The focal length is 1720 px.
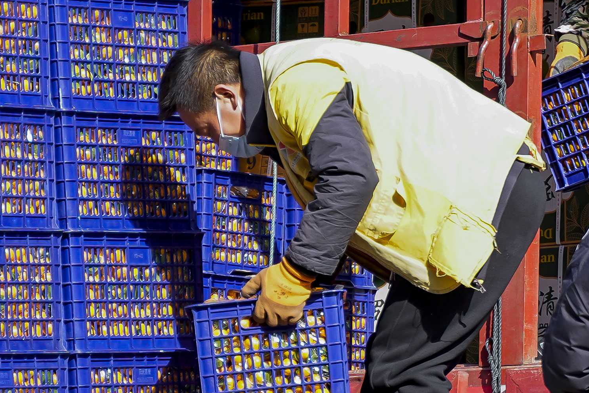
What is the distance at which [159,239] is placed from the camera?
20.5ft

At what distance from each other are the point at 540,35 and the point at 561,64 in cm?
19

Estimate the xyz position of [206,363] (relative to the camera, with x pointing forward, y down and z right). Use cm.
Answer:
(560, 54, -29)

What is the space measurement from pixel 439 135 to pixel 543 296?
3.52m

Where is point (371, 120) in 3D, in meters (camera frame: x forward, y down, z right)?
(5.47, -0.24, 0.24)

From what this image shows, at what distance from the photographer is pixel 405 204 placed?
17.9 ft

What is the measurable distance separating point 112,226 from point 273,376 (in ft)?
3.01

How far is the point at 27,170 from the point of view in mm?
5983

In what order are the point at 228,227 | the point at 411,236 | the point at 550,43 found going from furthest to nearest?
the point at 550,43, the point at 228,227, the point at 411,236

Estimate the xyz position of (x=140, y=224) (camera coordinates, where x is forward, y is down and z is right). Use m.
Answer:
(6.22, 0.10, -0.56)

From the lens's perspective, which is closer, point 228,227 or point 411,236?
point 411,236

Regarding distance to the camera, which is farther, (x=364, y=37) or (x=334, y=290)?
(x=364, y=37)

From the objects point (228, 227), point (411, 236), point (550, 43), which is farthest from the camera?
point (550, 43)

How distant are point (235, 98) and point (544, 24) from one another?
3.84 metres

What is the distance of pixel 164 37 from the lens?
21.2 feet

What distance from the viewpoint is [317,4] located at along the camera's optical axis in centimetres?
915

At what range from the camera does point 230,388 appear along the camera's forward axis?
5618 millimetres

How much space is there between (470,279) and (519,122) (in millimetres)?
594

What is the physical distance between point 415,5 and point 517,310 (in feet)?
9.08

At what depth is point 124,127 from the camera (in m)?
6.27

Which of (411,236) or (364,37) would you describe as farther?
(364,37)

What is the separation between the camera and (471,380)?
6.82 meters

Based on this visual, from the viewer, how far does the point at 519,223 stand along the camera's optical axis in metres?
5.69
